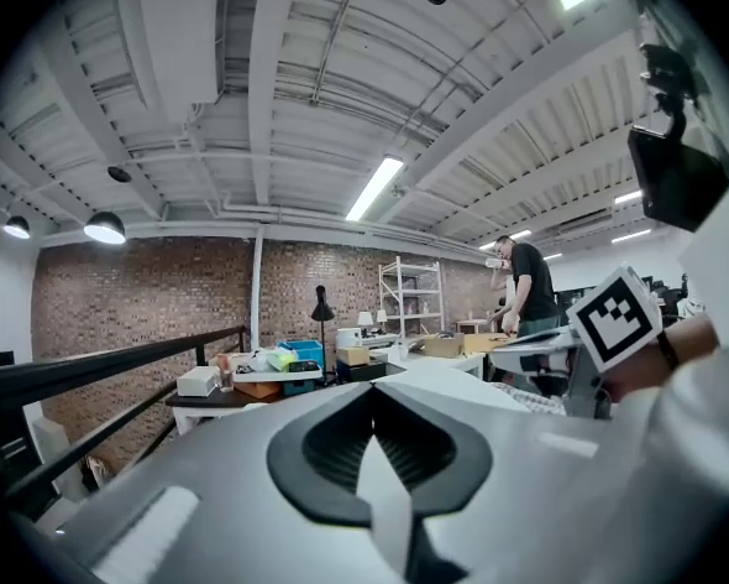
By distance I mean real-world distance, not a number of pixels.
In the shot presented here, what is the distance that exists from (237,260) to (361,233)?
224.3cm

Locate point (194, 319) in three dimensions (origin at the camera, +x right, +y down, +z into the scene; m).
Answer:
(-2.563, 0.423, 2.255)

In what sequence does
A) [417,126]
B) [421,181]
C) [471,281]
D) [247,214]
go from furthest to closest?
[471,281] → [247,214] → [421,181] → [417,126]

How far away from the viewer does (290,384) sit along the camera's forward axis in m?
0.75

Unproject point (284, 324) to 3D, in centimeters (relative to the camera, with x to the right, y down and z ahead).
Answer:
(-125.5, 51.7, 280.2)

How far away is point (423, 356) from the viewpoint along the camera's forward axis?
4.203ft

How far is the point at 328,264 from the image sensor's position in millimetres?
3227

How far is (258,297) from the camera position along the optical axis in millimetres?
2696

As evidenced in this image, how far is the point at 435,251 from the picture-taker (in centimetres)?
424.6

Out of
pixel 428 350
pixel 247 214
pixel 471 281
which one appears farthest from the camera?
pixel 471 281

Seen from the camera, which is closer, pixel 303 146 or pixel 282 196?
pixel 303 146

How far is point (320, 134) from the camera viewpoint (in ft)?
5.47

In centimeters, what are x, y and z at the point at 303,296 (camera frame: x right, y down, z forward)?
(-99.9, 7.1, 297.9)

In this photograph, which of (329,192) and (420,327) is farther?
(420,327)

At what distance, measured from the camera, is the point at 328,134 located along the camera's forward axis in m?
1.68

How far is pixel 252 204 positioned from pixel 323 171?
139.7 cm

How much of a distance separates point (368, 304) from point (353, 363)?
8.235 ft

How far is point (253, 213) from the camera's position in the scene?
2.45 m

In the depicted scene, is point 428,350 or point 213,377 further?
point 428,350

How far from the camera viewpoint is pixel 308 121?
4.875 feet

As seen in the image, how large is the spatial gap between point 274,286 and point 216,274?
95.7cm

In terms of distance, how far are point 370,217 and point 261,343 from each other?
2.82m

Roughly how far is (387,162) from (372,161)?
868mm
